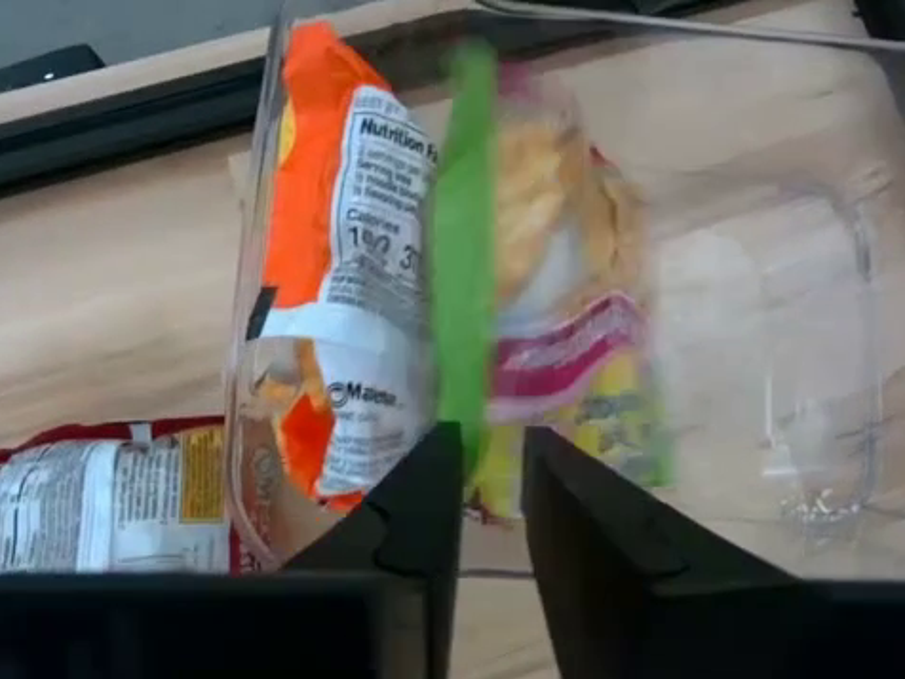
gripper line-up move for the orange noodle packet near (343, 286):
left by 1.2 inches, then up by 0.8 inches
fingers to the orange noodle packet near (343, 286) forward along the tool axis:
1.4 inches
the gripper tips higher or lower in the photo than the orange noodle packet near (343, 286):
lower
